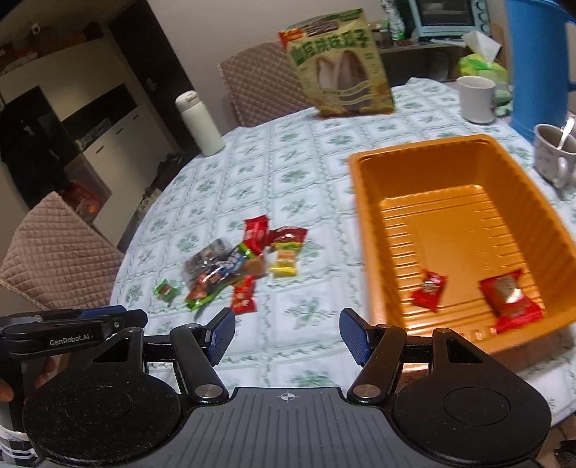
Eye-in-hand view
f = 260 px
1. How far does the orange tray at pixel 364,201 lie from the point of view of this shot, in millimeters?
268 mm.
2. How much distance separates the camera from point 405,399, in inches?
2.0 in.
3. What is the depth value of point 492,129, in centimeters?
36.8 cm.
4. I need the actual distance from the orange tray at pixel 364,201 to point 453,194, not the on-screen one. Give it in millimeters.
153 mm.
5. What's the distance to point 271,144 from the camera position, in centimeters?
58.6 cm.
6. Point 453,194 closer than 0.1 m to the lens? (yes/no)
No.
